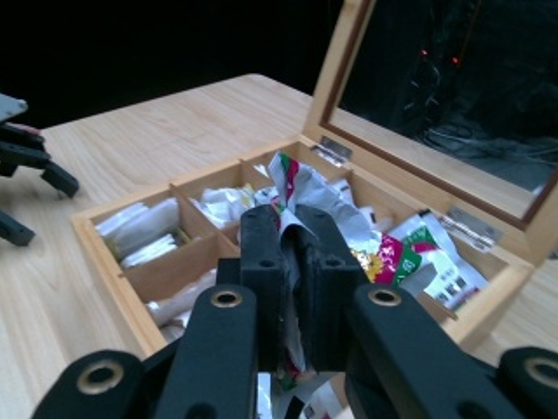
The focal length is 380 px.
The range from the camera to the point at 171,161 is 47.5 cm.
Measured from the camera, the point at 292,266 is 9.4 cm away.
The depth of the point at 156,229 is 28.9 cm.
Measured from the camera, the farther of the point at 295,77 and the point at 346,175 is the point at 295,77.
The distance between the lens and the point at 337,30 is 34.3 cm.
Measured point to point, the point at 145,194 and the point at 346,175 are 16.9 cm apart.
